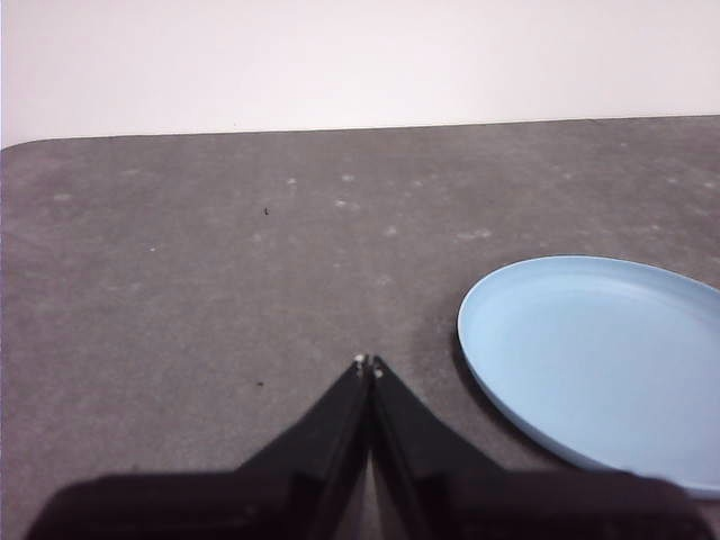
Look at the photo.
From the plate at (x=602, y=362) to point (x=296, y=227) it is 288 millimetres.
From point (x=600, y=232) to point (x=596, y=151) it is 253 millimetres.
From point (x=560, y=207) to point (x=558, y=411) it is 306 millimetres.
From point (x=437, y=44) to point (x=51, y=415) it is 666 millimetres.
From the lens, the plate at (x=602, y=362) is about 322 millimetres away.
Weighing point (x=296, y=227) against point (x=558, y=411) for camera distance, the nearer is point (x=558, y=411).
